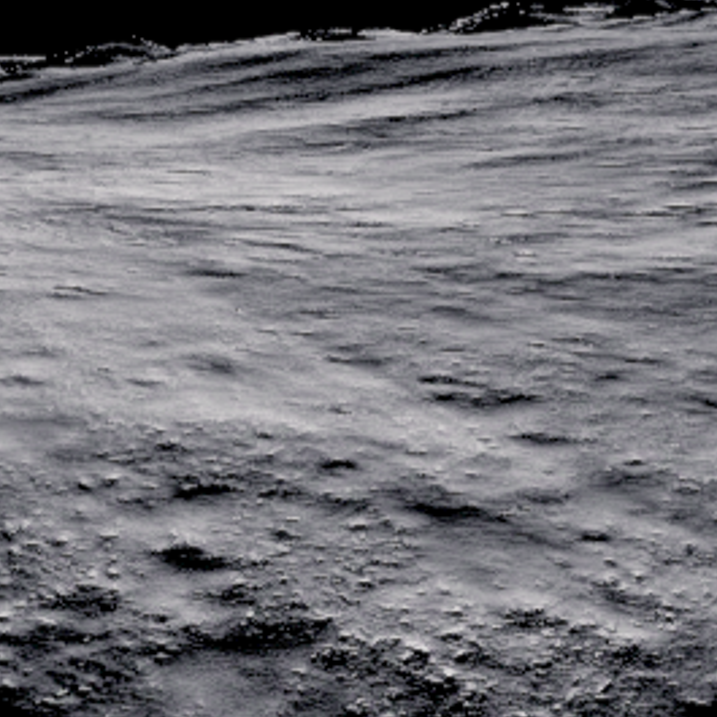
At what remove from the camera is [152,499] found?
783cm

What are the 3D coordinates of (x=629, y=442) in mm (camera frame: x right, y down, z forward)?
(2945, 917, 9213)

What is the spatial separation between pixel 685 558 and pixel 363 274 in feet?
31.1

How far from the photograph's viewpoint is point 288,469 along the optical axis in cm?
845

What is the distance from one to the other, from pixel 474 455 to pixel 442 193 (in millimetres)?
16987

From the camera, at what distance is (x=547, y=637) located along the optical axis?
6200 millimetres

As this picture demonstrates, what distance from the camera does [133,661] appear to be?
19.3 ft

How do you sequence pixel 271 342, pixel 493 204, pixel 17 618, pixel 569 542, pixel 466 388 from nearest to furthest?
pixel 17 618 → pixel 569 542 → pixel 466 388 → pixel 271 342 → pixel 493 204

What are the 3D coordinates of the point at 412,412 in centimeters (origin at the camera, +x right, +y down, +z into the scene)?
(65, 63, 990)

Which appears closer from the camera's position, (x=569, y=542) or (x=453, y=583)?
(x=453, y=583)

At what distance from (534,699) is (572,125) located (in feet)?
118

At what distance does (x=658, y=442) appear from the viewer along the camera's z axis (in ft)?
30.2

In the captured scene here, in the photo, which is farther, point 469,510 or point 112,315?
point 112,315

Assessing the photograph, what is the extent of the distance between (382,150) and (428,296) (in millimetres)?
22799

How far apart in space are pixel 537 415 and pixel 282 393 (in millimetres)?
2974

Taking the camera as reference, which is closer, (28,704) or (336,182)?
(28,704)

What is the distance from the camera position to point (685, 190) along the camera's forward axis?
2287 cm

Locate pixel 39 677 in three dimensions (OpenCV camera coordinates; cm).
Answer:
(-208, 210, 570)

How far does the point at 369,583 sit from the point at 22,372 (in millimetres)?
5611

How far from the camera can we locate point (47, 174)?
31.6 meters

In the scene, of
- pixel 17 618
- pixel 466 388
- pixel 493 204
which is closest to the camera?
pixel 17 618

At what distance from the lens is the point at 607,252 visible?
17.0 meters

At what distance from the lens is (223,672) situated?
5784 millimetres
